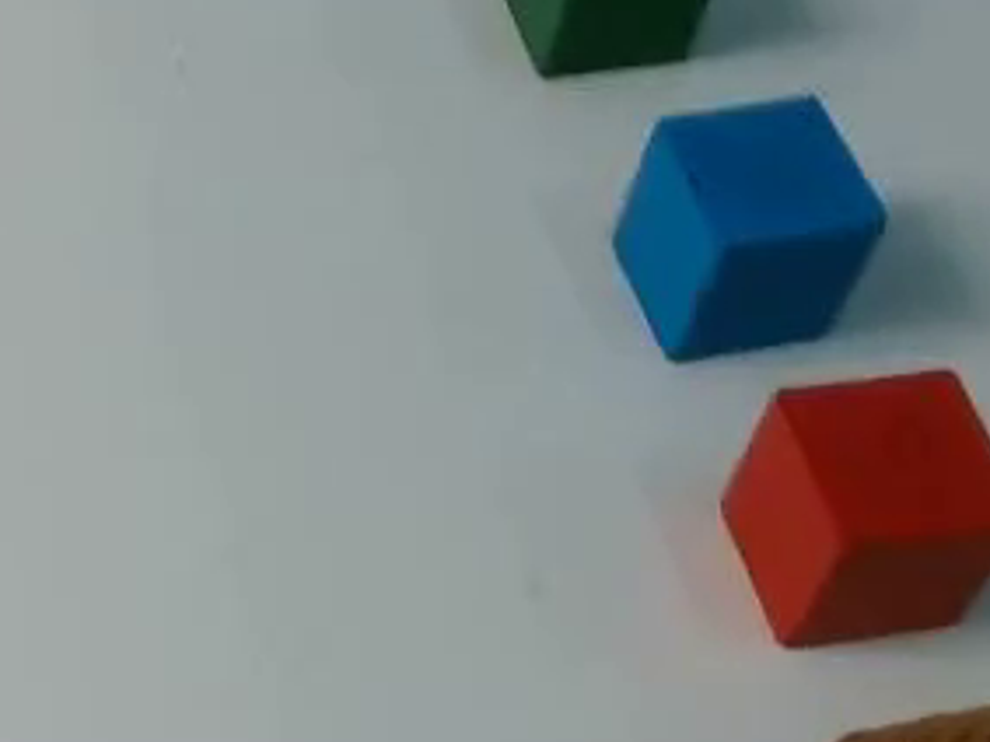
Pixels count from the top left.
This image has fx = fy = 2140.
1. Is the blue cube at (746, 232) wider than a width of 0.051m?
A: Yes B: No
A: Yes
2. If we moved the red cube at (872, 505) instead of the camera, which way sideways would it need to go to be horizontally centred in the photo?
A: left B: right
A: left
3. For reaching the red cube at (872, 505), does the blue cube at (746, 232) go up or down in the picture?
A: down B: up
A: down
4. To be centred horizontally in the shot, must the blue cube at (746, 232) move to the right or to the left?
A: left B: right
A: left
